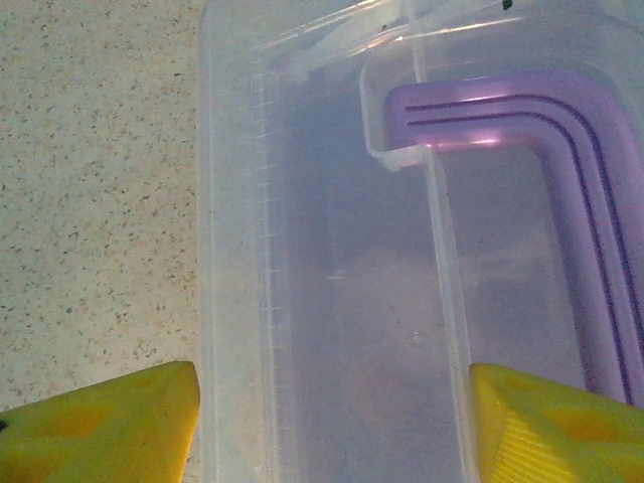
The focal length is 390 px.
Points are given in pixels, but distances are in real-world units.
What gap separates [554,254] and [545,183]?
4.0 centimetres

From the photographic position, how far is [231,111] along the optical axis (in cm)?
24.4

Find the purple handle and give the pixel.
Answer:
(564,131)

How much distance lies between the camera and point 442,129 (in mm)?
221

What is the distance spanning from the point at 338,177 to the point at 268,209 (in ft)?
0.15

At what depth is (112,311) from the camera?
0.714 feet

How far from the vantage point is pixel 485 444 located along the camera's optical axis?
0.262 ft

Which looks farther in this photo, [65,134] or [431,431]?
[65,134]

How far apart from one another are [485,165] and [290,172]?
114 millimetres

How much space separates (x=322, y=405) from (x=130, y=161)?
0.593 feet

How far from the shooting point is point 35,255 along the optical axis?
0.728 ft

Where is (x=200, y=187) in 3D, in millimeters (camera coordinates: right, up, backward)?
(-72, 32, -233)

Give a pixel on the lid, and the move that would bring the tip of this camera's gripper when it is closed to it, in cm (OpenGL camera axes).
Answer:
(332, 252), offset (0.5, 2.8, -13.3)

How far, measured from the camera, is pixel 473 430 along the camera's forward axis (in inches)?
3.42

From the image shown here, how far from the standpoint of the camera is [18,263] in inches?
8.69

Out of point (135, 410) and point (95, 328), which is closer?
point (135, 410)

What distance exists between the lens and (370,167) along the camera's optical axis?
0.23 m

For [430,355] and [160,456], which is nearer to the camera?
[160,456]

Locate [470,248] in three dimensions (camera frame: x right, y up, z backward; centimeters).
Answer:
(8.3, -0.4, -21.9)
